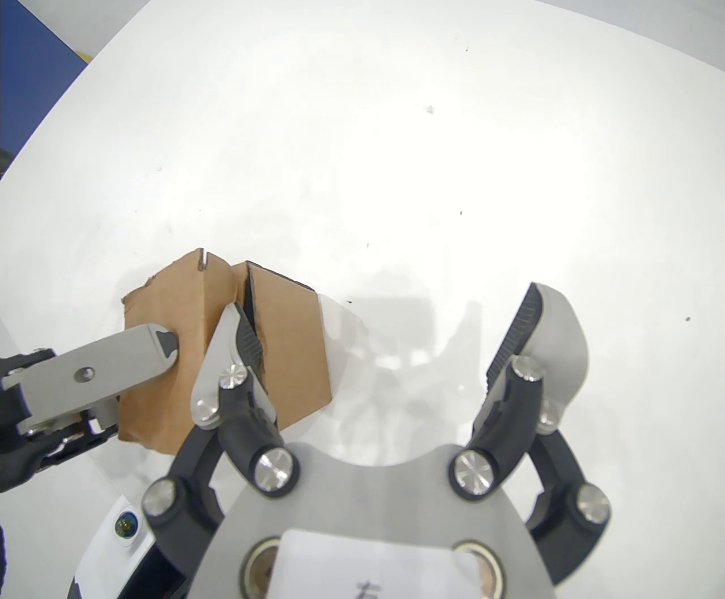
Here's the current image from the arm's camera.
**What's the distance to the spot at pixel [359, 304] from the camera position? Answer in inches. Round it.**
8 inches

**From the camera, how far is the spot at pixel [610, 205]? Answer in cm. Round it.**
19 centimetres

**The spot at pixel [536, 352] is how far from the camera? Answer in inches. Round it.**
3 inches

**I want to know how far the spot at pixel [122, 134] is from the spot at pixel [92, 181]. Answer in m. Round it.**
0.07 metres

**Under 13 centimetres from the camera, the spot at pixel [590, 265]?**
no

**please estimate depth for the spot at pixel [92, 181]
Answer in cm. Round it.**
29 centimetres

